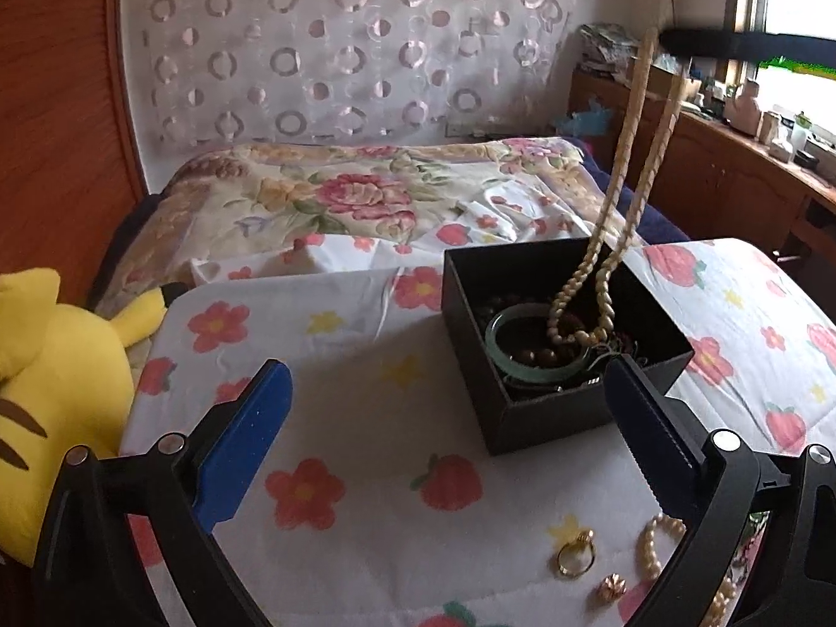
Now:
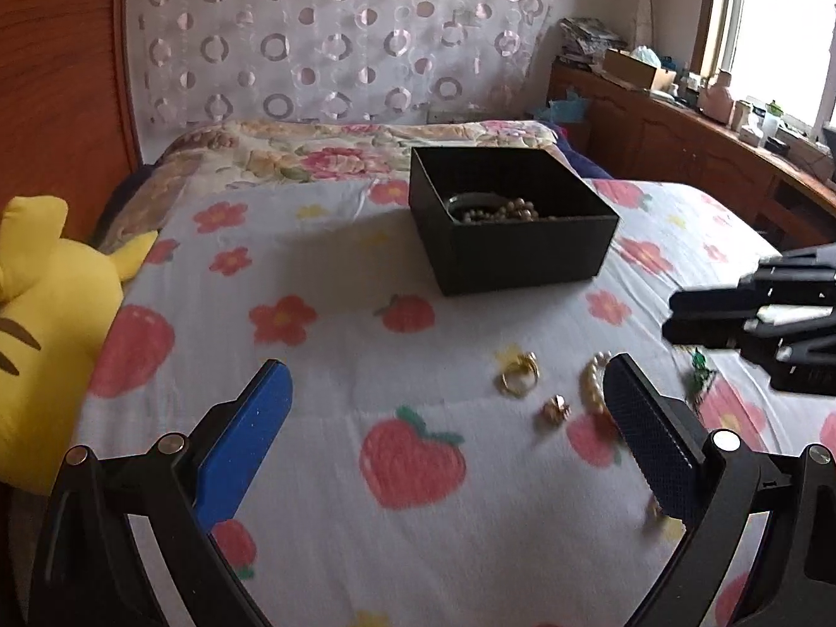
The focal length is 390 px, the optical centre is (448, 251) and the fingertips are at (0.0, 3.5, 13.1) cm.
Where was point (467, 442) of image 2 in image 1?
out of view
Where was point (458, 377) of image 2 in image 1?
[509, 562]
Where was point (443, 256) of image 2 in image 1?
[490, 412]
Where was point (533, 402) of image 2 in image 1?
[587, 582]
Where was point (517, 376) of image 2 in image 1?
[573, 553]
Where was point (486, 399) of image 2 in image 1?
[539, 584]
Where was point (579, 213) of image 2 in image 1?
[642, 344]
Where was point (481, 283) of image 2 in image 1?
[532, 440]
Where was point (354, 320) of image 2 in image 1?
[388, 494]
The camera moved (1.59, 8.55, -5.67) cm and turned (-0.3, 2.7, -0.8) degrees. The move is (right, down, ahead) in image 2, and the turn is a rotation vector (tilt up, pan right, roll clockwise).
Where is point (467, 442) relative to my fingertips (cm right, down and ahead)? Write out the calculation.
In image 1: out of view, so can't triangulate
Estimated depth ≈ 17.2 cm
Right of the camera ≈ 0.9 cm
Down from the camera ≈ 9.2 cm
Offset = (right, down, depth) - fingertips = (0.9, 9.2, 17.2) - (0.0, 3.5, 13.1) = (0.9, 5.7, 4.1) cm
Between the fingers? no
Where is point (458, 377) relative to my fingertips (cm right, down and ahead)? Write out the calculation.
In image 1: (509, 562)
Lens distortion: too large to triangulate
Estimated depth ≈ 20.5 cm
Right of the camera ≈ 0.5 cm
Down from the camera ≈ 6.8 cm
Offset = (right, down, depth) - fingertips = (0.5, 6.8, 20.5) - (0.0, 3.5, 13.1) = (0.5, 3.3, 7.4) cm
Between the fingers? no
